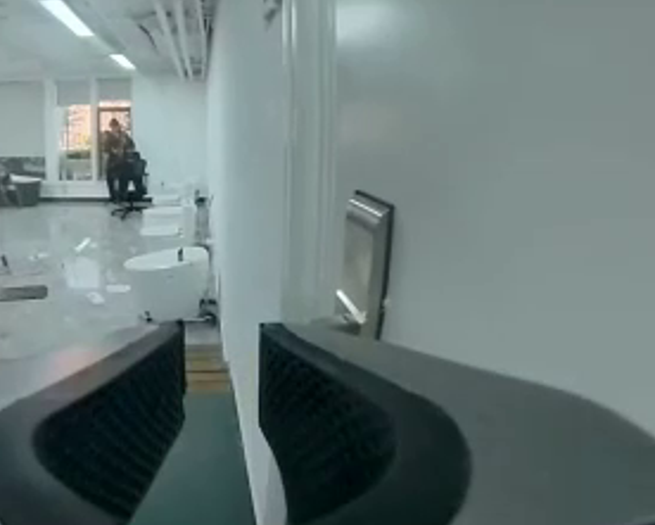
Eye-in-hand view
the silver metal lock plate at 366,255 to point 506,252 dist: 14.9 centimetres
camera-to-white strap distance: White strap not found
